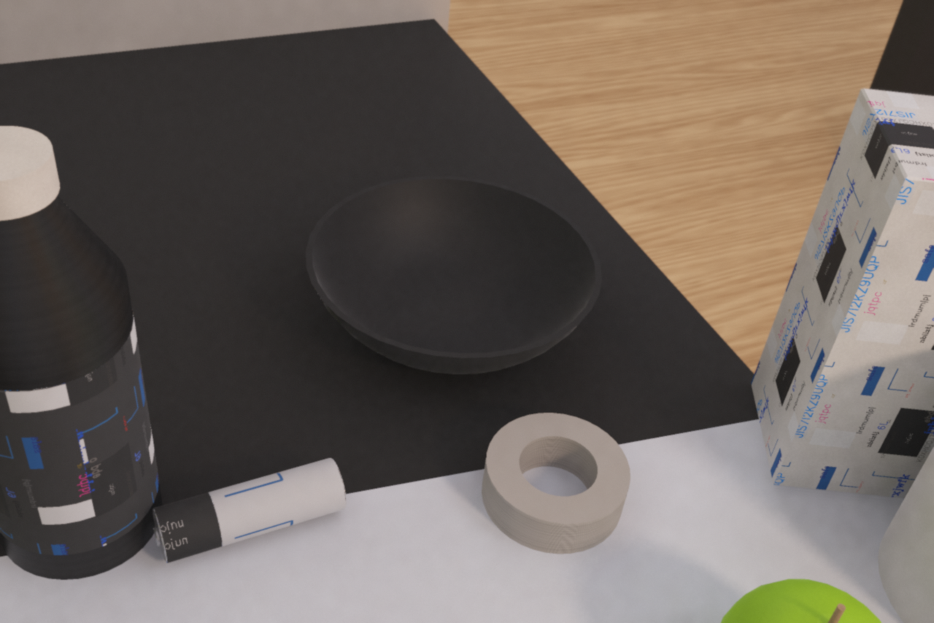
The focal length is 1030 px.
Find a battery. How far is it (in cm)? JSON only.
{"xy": [248, 509], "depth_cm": 38.5}
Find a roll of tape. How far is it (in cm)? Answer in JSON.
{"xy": [544, 511], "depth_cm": 39.6}
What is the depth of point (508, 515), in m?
0.402
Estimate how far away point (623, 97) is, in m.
2.059
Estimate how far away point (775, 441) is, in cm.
44.6
